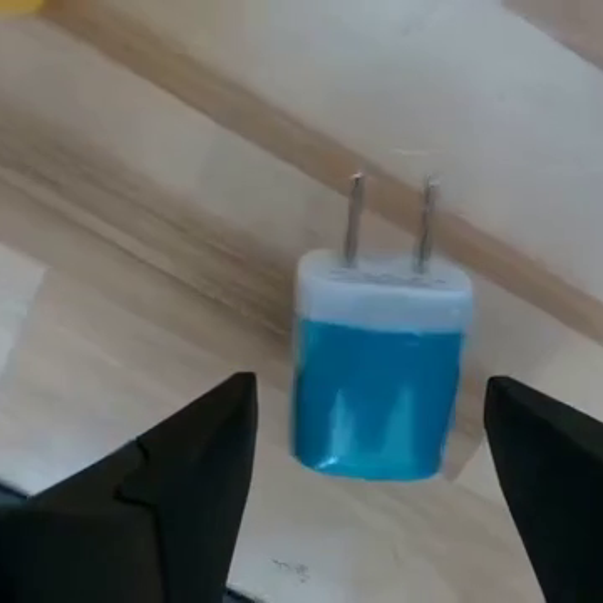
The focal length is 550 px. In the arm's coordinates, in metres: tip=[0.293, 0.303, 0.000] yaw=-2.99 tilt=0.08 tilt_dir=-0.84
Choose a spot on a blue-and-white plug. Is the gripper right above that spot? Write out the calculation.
Blue-and-white plug: at (381, 369)
Going straight down, the gripper lands at: (373, 397)
Offset right in the picture ≈ 0.000 m
Offset up in the picture ≈ 0.012 m
Picture right, in the arm's axes = (cos(yaw), sin(yaw)) = (cos(-2.99), sin(-2.99)) = (-0.989, -0.151)
Picture up, in the arm's axes = (-sin(yaw), cos(yaw)) = (0.151, -0.989)
Move = offset right * picture right + offset up * picture up = 0.000 * (-0.989, -0.151) + 0.012 * (0.151, -0.989) = (0.002, -0.012) m
Target = tip + move = (0.293, 0.303) + (0.002, -0.012) = (0.295, 0.291) m
Length of the move = sqrt(0.002^2 + (-0.012)^2) = 0.012 m
Lined up (within 0.02 m)? 0.012 < 0.02, so yes
